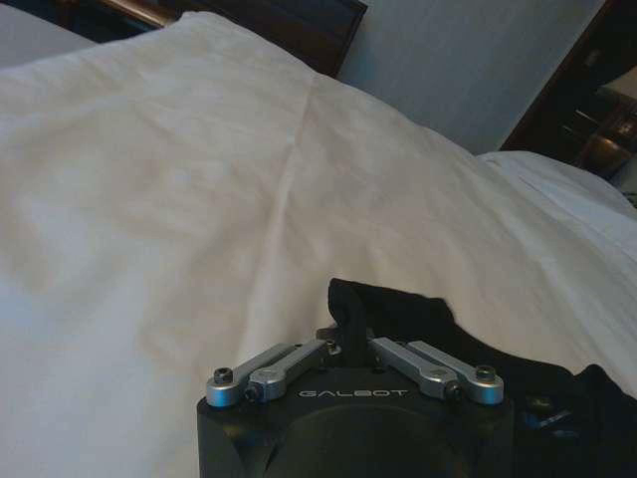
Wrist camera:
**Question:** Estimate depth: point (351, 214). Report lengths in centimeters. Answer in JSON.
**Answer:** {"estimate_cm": 39.8}

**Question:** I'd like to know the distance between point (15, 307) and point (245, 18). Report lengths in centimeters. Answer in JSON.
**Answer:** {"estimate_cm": 259.9}

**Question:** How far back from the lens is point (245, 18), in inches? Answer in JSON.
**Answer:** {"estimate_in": 92.3}

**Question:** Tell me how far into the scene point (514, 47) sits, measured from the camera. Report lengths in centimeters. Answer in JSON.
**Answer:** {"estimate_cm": 291.8}

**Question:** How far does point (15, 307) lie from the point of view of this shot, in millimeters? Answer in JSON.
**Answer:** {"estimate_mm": 170}

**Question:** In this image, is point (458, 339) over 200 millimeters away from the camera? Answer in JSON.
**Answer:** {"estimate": true}

